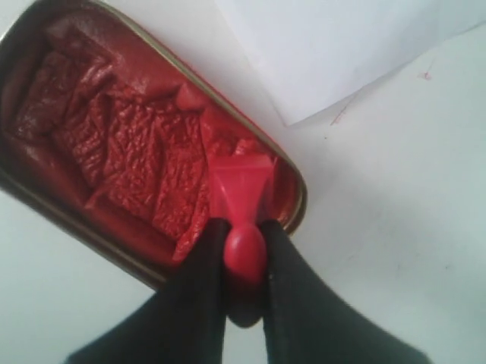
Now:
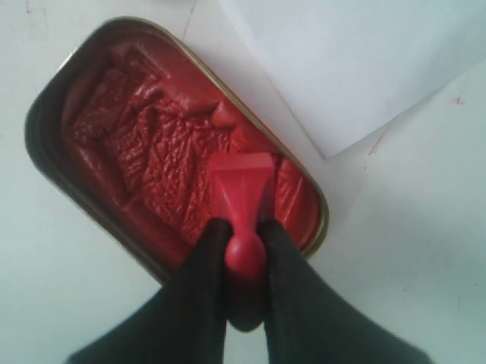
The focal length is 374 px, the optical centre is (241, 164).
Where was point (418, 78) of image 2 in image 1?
[388, 48]
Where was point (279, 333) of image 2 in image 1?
on the gripper
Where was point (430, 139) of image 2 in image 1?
[393, 113]
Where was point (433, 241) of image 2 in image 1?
[383, 213]
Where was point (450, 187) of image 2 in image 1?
[405, 163]
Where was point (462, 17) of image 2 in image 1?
out of view
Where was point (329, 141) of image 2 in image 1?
[292, 108]
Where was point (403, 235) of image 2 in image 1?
[355, 207]
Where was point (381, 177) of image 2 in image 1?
[340, 149]
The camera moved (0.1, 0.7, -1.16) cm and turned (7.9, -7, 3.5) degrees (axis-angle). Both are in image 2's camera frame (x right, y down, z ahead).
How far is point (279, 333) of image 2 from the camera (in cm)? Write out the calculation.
In image 1: it moves with the camera, so can't triangulate
Depth by eye ≈ 6.5 cm
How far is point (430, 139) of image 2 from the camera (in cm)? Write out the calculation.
In image 1: (393, 113)
Lens distortion: small
Corrected for the turn = (393, 113) rotated by (-7.9, 7, -3.5) degrees = (445, 152)
Shift in x = 445 - 430 = 15 px
Pixels from centre = 445 - 241 = 204 px
Depth = (focal length × move right - pixels from centre × move ahead) / shift = (374 × 0.1 - 204 × (-1.16)) / 15 = (37.4 - (-236.64)) / 15 = 274.04 / 15 = 18.3 cm
